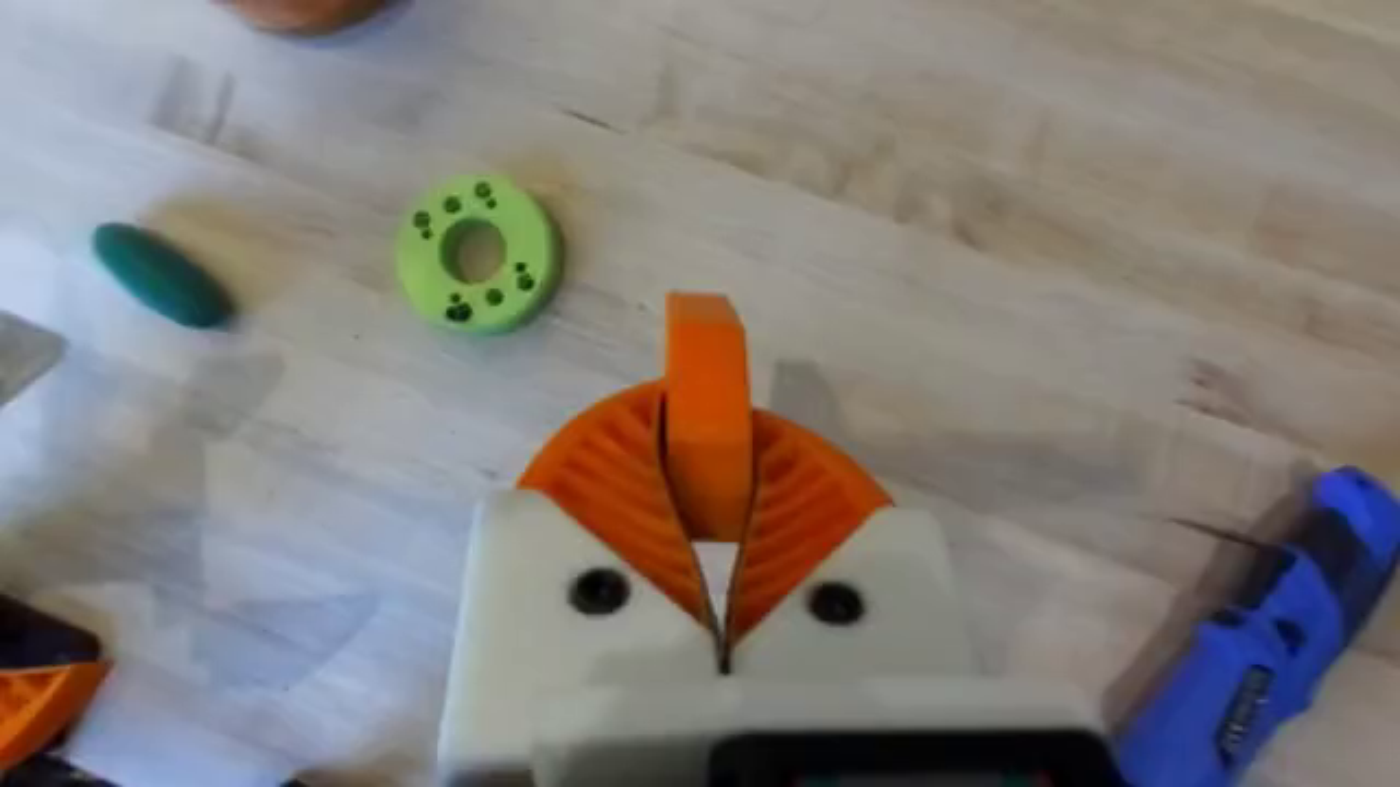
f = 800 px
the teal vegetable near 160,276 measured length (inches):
3
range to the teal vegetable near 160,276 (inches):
17
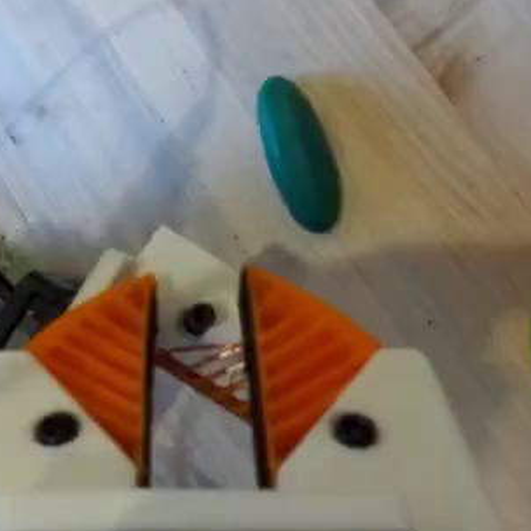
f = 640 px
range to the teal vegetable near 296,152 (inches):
13
